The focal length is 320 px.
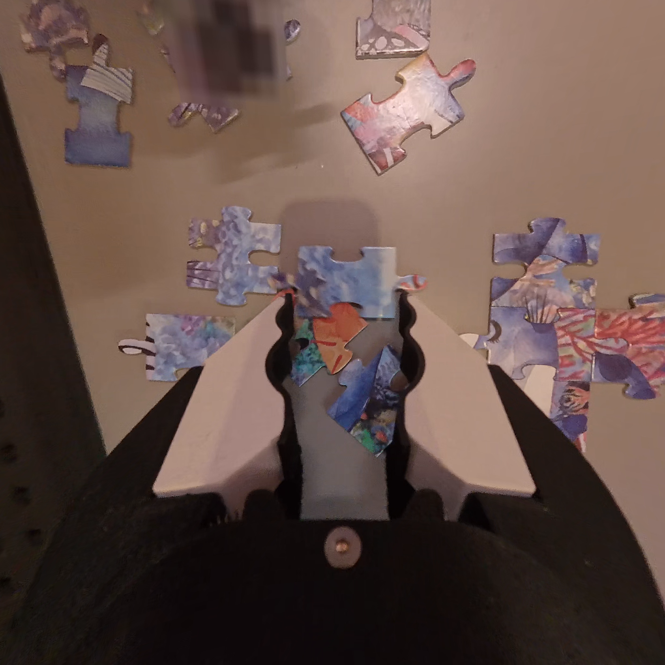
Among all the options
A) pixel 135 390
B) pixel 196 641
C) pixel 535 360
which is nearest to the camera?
pixel 196 641

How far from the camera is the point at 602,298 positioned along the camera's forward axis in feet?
0.463

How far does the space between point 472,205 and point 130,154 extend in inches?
6.69

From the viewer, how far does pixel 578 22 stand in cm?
13.3

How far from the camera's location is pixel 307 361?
16.1cm

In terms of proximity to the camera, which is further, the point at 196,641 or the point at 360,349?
the point at 360,349

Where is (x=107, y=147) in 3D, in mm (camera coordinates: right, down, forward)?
(-112, -93, 164)

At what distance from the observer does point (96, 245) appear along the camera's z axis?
16.9cm

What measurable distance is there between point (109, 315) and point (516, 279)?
205 millimetres

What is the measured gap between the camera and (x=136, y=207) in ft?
0.542

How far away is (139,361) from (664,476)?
26.4 cm

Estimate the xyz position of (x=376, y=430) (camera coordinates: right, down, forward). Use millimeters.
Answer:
(23, 49, 159)

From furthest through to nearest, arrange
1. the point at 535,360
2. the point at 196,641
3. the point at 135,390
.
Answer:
the point at 135,390 → the point at 535,360 → the point at 196,641

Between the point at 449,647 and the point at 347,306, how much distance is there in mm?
128

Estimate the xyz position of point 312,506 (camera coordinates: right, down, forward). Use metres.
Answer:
(-0.009, 0.090, 0.166)

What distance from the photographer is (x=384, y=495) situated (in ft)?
0.528

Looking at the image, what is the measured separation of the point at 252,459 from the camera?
67mm

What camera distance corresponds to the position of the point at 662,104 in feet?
0.431

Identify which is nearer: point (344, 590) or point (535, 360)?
point (344, 590)

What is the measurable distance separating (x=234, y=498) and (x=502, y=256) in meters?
0.146

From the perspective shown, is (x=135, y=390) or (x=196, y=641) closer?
(x=196, y=641)

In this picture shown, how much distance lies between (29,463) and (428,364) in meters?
0.194

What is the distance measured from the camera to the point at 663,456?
143 mm
